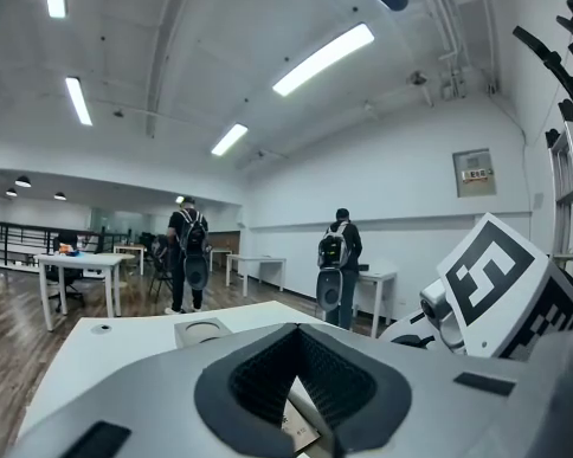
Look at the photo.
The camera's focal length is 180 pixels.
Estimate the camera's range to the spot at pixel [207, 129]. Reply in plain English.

The estimated depth of the spot at pixel [207, 129] from the camera is 319.0 cm.

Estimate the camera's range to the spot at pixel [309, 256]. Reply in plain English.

The estimated depth of the spot at pixel [309, 256] from the camera is 322.3 cm.

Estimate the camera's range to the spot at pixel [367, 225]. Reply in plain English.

The estimated depth of the spot at pixel [367, 225] from the camera is 244.1 cm.

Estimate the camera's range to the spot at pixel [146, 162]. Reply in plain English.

The estimated depth of the spot at pixel [146, 162] from the camera is 334.1 cm.

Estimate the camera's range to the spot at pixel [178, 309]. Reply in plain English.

The estimated depth of the spot at pixel [178, 309] from the camera is 207.1 cm.

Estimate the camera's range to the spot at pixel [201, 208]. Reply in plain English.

The estimated depth of the spot at pixel [201, 208] from the camera is 595.5 cm.

